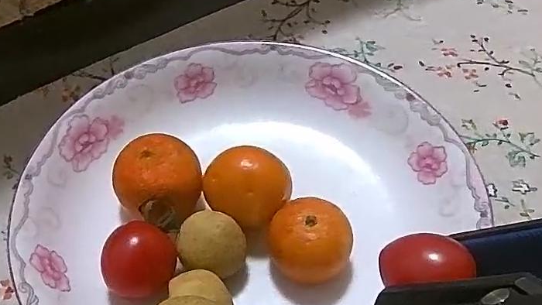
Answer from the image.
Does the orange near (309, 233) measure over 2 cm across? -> yes
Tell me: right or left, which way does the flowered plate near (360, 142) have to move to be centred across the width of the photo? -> left
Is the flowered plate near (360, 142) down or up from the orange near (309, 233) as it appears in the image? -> up
